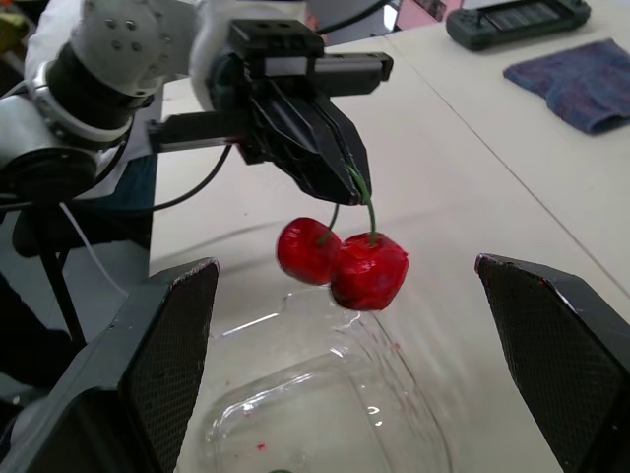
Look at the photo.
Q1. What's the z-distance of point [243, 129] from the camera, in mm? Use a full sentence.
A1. The depth of point [243, 129] is 179 millimetres.

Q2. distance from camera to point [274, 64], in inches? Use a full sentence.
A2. In this image, the depth of point [274, 64] is roughly 6.4 inches.

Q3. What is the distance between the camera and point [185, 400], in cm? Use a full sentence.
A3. Point [185, 400] appears at a camera distance of 7.6 centimetres.

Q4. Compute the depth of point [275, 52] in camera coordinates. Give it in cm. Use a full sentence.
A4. The z-distance from the camera to point [275, 52] is 15.9 centimetres.

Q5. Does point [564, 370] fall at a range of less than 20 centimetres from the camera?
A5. yes

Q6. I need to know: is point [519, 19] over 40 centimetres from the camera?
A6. yes

